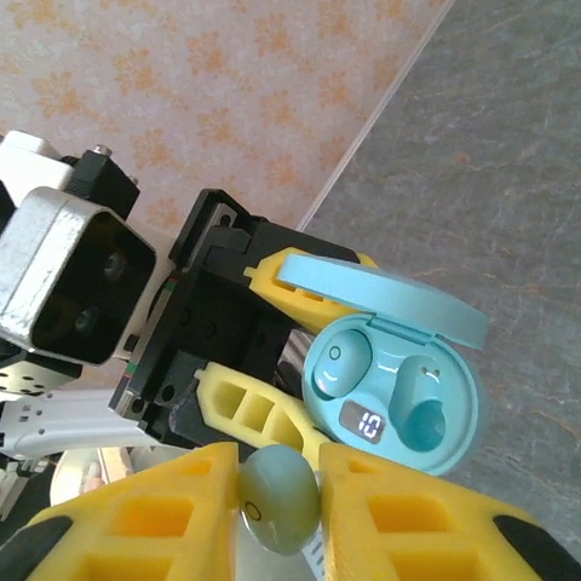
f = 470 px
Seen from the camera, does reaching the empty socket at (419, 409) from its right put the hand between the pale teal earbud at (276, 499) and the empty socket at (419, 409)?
no
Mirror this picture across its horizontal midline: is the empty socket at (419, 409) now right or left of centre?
right
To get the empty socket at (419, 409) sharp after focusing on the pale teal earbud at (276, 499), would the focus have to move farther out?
yes
